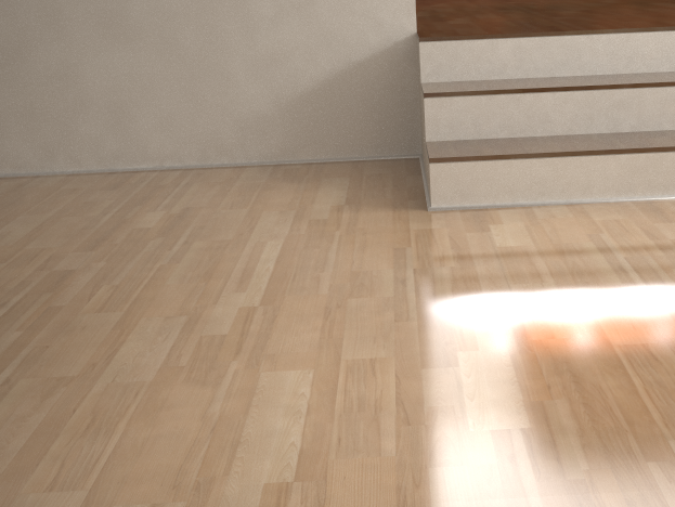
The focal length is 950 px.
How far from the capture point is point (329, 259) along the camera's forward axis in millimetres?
2332

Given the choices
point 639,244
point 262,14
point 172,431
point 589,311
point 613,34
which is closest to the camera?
point 172,431

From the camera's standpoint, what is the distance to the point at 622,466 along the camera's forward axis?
135 centimetres

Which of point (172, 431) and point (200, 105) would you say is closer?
point (172, 431)

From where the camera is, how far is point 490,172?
2659mm

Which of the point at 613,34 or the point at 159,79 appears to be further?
the point at 159,79

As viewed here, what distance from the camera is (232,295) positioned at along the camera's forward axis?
84.2 inches

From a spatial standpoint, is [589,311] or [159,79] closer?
[589,311]

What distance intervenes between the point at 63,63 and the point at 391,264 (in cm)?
172

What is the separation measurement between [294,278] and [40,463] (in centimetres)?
82

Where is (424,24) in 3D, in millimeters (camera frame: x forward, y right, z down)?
(3673, 339, -901)

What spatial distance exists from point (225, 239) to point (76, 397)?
0.90 meters

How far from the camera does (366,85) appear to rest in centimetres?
335

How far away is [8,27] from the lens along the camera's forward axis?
11.0ft

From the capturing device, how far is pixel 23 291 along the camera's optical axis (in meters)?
2.26

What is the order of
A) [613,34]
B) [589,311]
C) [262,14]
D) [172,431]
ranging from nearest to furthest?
[172,431] < [589,311] < [613,34] < [262,14]

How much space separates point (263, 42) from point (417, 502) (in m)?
2.30

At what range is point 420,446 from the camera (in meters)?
1.45

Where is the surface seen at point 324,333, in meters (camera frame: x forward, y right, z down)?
(1.89, -0.02, 0.15)

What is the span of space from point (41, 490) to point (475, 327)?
0.81 meters

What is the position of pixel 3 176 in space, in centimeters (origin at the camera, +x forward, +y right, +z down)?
(350, -119, -28)

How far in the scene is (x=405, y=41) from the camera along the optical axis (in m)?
3.29

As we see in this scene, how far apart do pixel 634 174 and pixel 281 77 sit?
4.36ft
